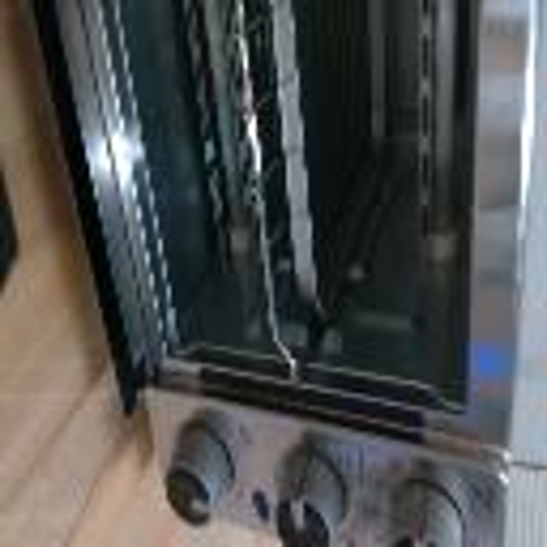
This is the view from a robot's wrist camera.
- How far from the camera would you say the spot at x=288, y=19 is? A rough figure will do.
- About 22 cm
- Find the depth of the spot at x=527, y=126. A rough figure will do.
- About 19 cm
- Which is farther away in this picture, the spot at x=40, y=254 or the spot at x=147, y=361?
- The spot at x=147, y=361
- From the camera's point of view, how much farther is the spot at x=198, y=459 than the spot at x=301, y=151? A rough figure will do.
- About 4 cm
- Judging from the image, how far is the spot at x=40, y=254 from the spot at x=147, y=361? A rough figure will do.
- About 7 cm
